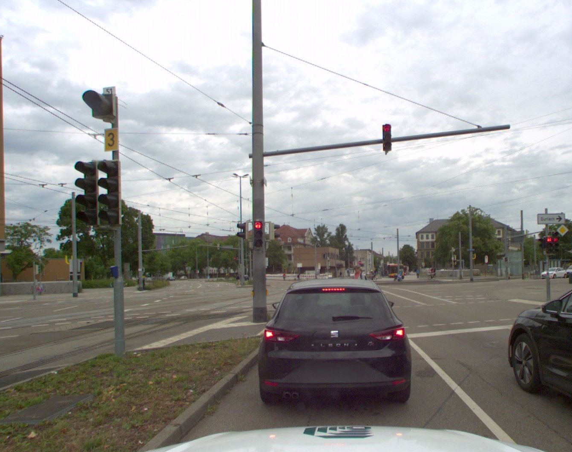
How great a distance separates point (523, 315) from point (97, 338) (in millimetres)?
10541

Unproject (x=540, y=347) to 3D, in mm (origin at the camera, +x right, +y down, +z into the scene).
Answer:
(2940, 1375, 4331)

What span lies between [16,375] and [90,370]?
4.29ft

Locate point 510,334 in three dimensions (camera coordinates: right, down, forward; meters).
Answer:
(3.12, 1.47, 5.27)

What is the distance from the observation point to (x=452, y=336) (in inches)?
363

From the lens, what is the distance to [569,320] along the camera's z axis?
151 inches

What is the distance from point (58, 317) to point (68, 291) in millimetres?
36246

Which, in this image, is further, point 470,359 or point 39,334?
point 39,334

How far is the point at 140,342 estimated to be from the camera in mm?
10040

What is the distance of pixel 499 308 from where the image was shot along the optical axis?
1640cm

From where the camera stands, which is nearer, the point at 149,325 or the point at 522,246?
the point at 149,325

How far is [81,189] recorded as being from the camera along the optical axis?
7451 millimetres

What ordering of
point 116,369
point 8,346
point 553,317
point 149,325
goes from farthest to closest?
point 149,325 → point 8,346 → point 116,369 → point 553,317

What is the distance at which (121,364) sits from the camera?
267 inches

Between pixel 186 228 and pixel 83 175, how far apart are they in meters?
27.4

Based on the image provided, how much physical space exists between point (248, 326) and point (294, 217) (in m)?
16.8

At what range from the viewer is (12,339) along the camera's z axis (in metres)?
11.7

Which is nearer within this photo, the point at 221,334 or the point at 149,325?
the point at 221,334

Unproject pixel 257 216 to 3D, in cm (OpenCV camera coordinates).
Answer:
(-78, -26, 1335)

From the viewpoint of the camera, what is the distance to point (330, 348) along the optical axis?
4078 mm

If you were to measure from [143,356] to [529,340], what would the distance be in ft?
20.6

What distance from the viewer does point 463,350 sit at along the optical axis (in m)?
7.36

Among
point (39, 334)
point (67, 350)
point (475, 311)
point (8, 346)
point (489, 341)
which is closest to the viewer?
point (489, 341)
